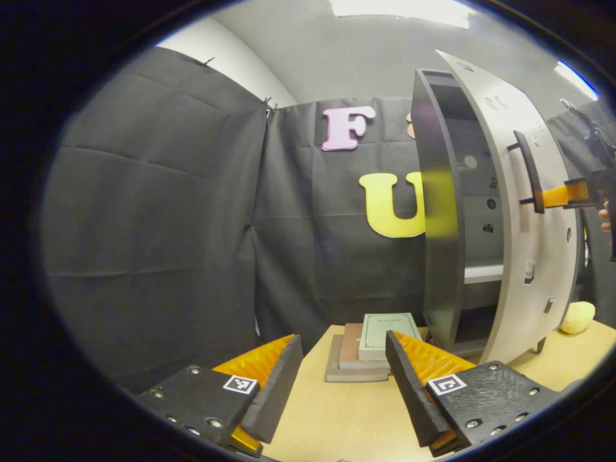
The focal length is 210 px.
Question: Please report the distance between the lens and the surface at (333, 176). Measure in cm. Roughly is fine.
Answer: The camera is separated from the surface at (333, 176) by 95 centimetres.

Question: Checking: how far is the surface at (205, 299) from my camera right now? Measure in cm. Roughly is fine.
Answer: Along the camera's viewing axis, the surface at (205, 299) is 70 centimetres out.

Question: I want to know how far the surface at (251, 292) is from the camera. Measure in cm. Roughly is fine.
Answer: The surface at (251, 292) appears at a camera distance of 96 centimetres.

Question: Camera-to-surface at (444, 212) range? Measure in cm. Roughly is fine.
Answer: The surface at (444, 212) has a depth from the camera of 41 centimetres.

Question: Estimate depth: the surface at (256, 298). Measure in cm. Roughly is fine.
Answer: The range from the camera to the surface at (256, 298) is 101 centimetres.

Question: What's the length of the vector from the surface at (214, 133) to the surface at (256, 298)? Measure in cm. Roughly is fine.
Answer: The actual distance between the surface at (214, 133) and the surface at (256, 298) is close to 95 centimetres.

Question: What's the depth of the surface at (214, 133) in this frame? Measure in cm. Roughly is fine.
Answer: The z-distance from the camera to the surface at (214, 133) is 79 centimetres.

